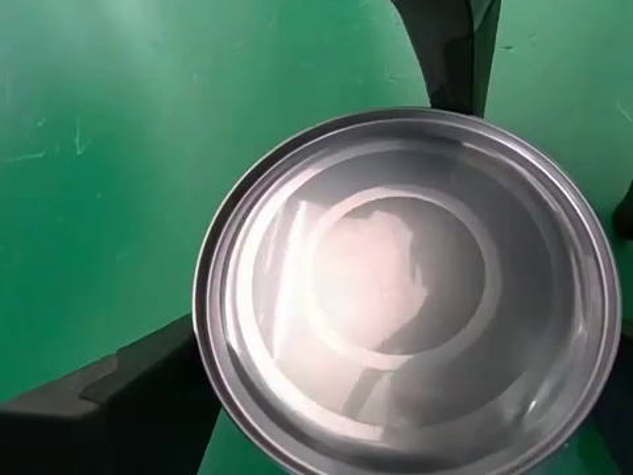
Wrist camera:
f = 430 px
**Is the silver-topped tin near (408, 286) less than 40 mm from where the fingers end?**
yes

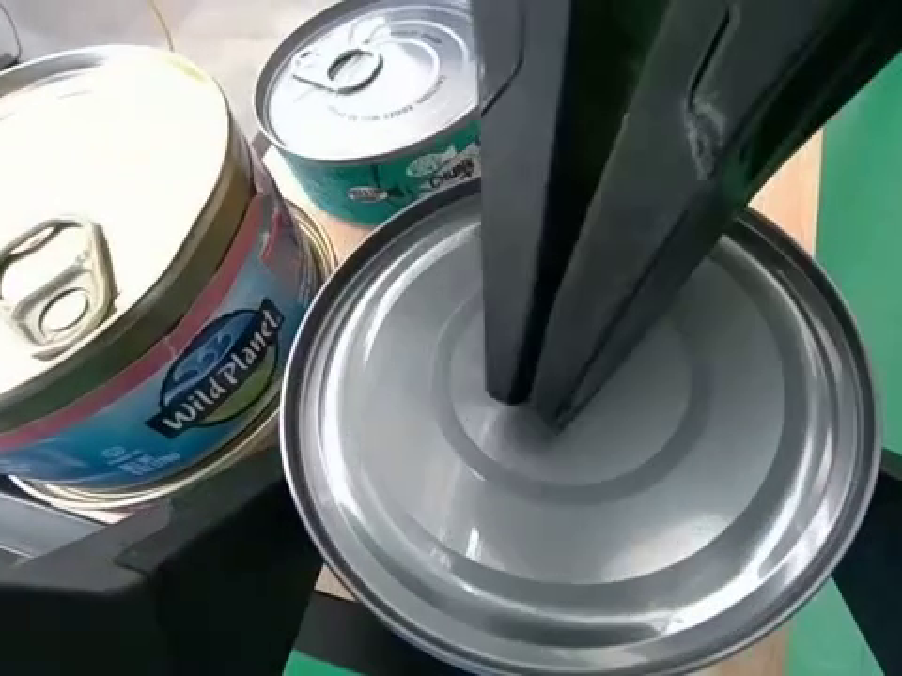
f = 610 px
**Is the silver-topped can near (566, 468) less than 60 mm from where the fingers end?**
yes

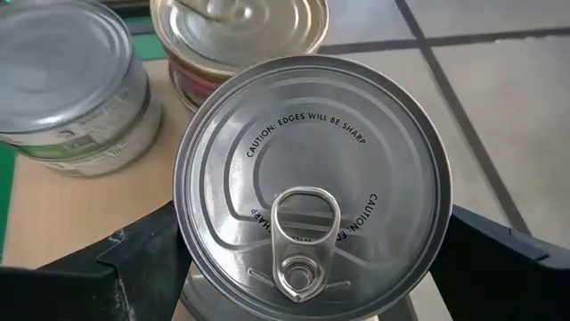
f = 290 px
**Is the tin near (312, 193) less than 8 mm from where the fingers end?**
no

